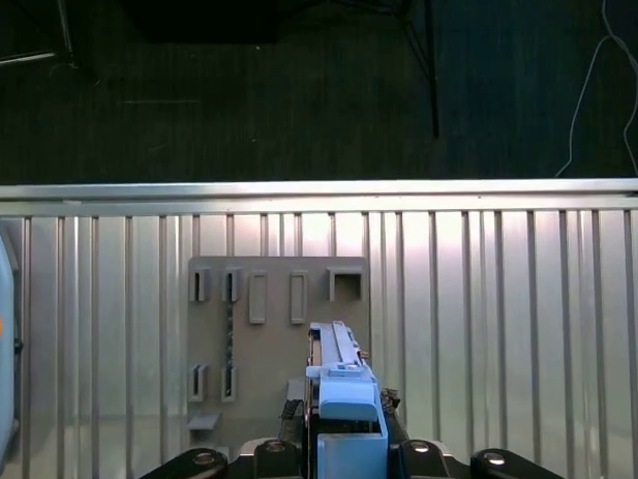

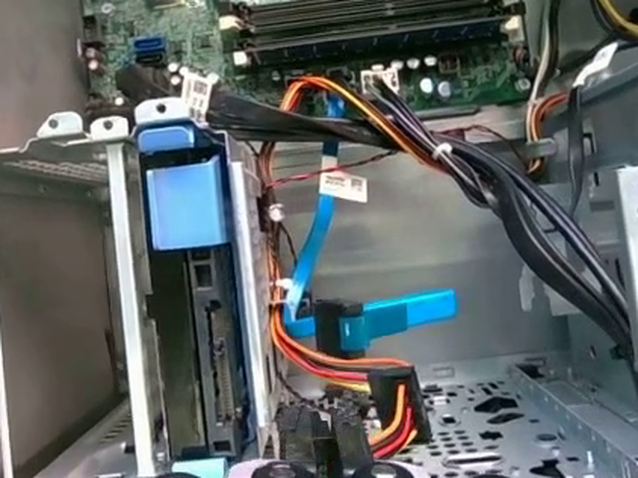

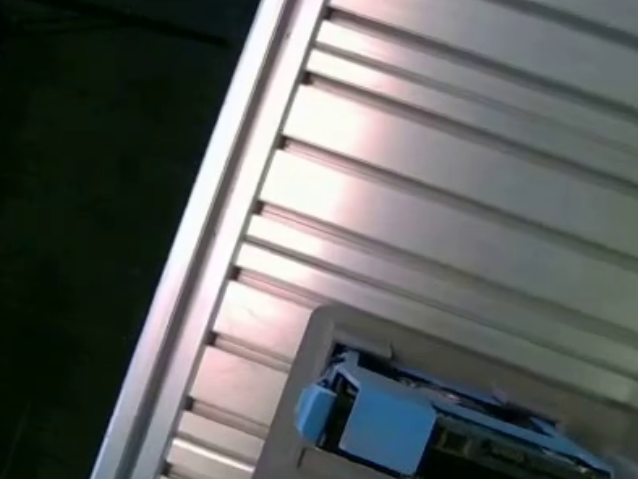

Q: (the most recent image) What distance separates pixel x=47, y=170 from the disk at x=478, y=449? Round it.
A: approximately 117 cm
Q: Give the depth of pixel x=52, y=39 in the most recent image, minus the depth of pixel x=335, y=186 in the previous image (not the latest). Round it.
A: 95 cm
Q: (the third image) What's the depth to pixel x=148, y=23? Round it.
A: approximately 119 cm
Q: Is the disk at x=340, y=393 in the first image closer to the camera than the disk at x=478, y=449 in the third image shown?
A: yes
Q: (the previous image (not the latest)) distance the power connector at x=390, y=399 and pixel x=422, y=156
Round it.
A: approximately 12 cm
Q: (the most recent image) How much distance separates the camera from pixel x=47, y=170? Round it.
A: approximately 121 cm
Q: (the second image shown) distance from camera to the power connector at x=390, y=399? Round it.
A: approximately 19 cm
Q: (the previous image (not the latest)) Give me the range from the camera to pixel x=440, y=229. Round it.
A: approximately 34 cm
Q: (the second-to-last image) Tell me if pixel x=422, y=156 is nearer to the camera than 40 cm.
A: yes
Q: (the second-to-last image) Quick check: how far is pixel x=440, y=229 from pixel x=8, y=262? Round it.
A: approximately 22 cm
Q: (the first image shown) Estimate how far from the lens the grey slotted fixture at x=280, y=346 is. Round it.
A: approximately 46 cm
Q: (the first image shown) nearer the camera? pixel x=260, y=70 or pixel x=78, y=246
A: pixel x=78, y=246
